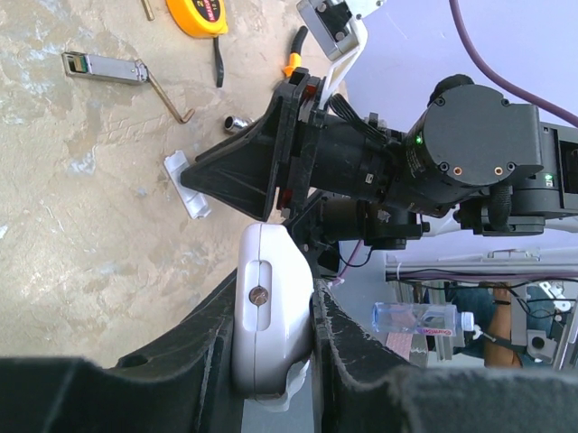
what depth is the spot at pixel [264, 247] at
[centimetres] I'd estimate 11.6 centimetres.
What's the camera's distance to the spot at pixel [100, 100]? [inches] About 10.5 inches from the camera.
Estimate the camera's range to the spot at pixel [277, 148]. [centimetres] The spot at pixel [277, 148] sits about 26.3 centimetres away.
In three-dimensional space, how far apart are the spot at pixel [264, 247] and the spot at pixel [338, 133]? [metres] Just about 0.172 metres.
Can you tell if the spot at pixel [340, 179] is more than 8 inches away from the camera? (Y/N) Y
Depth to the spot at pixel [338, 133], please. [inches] Estimated at 10.6 inches.
